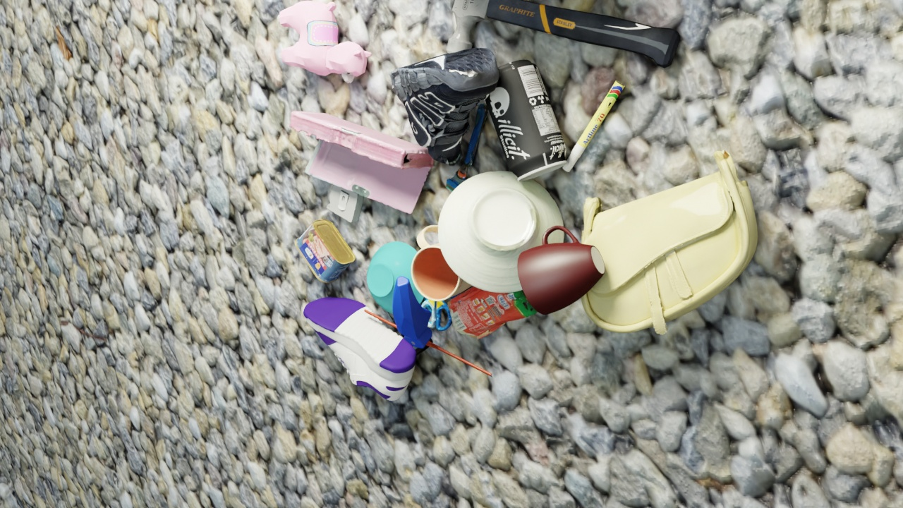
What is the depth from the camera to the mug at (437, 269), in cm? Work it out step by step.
Opposite edges: (419, 232), (454, 295)
True size across the line of sight: about 10.8 cm
Apparent size = sqrt((454 - 419)^2 + (295 - 232)^2) = 72 px
Focal length: about 650 px
Depth = focal length * true size / apparent size = 650 * 10.8 / 72 = 97.5 cm
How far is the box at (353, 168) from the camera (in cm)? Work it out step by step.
Opposite edges: (290, 125), (427, 177)
True size across the line of sight: about 23.5 cm
Apparent size = sqrt((427 - 290)^2 + (177 - 125)^2) = 147 px
Depth = focal length * true size / apparent size = 650 * 23.5 / 147 = 103.9 cm
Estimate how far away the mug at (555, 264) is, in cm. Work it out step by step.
Opposite edges: (529, 304), (595, 246)
True size across the line of sight: about 11.0 cm
Apparent size = sqrt((595 - 529)^2 + (304 - 246)^2) = 88 px
Depth = focal length * true size / apparent size = 650 * 11.0 / 88 = 81.2 cm
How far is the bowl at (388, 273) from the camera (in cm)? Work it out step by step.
Opposite edges: (414, 248), (376, 302)
True size across the line of sight: about 10.8 cm
Apparent size = sqrt((414 - 376)^2 + (302 - 248)^2) = 66 px
Depth = focal length * true size / apparent size = 650 * 10.8 / 66 = 106.4 cm
